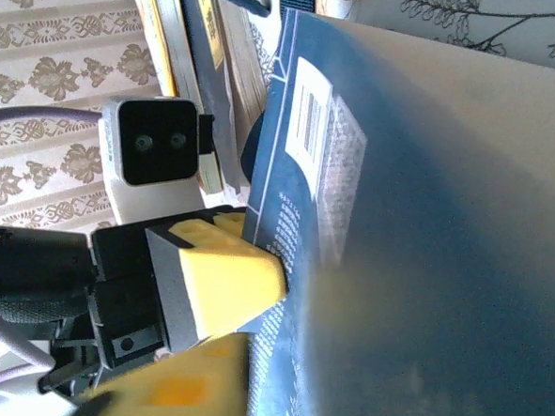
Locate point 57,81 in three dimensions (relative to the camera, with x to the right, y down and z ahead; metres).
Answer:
(-0.360, -0.207, 0.594)

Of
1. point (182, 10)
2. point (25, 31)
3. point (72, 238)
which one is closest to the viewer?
point (72, 238)

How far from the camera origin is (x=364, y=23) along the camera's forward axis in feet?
0.381

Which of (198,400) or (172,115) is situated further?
(172,115)

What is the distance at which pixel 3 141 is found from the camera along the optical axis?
1.899ft

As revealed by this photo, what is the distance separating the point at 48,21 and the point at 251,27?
1.817 feet

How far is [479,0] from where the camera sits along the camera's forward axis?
3.17 inches

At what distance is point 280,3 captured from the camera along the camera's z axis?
0.157 m

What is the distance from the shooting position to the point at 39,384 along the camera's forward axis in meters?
0.247

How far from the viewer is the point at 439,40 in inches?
3.66

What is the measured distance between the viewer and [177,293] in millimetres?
144

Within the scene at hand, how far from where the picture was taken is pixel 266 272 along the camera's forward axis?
0.129 m

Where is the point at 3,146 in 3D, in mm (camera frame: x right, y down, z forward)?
(-439, -99, 580)

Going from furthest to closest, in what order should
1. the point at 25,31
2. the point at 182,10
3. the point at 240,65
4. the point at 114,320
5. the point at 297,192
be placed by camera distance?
the point at 25,31 > the point at 182,10 > the point at 240,65 > the point at 114,320 > the point at 297,192

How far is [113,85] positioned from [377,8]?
2.043 feet

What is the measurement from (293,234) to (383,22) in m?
0.071

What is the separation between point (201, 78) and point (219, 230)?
0.169m

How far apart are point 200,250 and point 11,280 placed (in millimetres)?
134

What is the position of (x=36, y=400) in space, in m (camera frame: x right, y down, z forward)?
(-0.166, 0.132, 0.249)

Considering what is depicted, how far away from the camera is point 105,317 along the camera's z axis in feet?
0.536

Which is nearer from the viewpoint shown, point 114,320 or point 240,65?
point 114,320

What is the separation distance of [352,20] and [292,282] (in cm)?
9.0

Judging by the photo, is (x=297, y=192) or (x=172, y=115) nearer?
(x=297, y=192)
